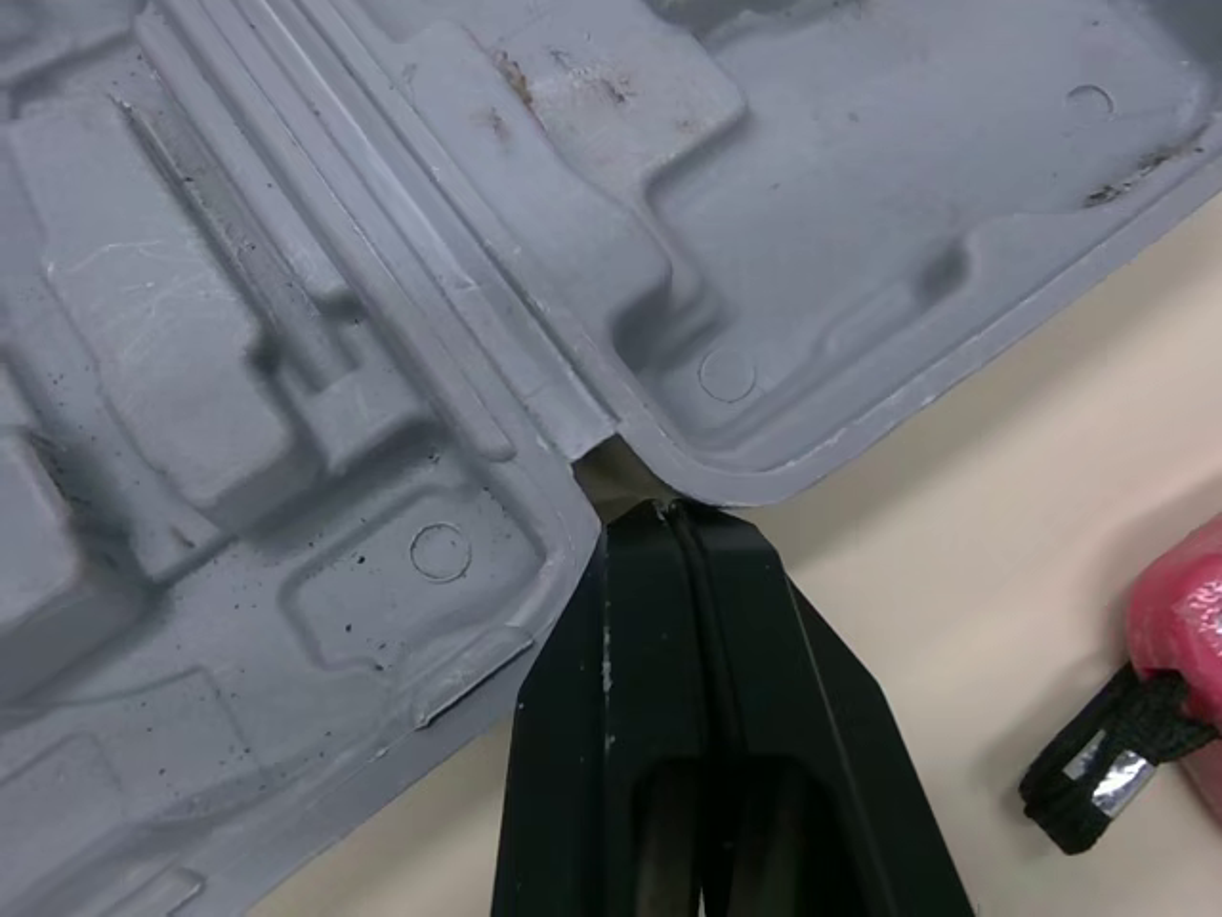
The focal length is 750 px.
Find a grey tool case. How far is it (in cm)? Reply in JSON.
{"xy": [350, 262], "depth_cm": 9.5}
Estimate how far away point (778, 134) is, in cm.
11.4
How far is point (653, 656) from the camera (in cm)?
6.5
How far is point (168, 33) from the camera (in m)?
0.107
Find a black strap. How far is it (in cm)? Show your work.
Pixel: (1138, 717)
Edges: (1034, 821), (1188, 686)
Size in pixels = √((1188 − 1034)² + (821 − 686)²) = 205 px
Real size ≈ 2.7 cm
Depth = focal length × real size / size in pixels = 750 × 2.7 / 205 = 9.9 cm
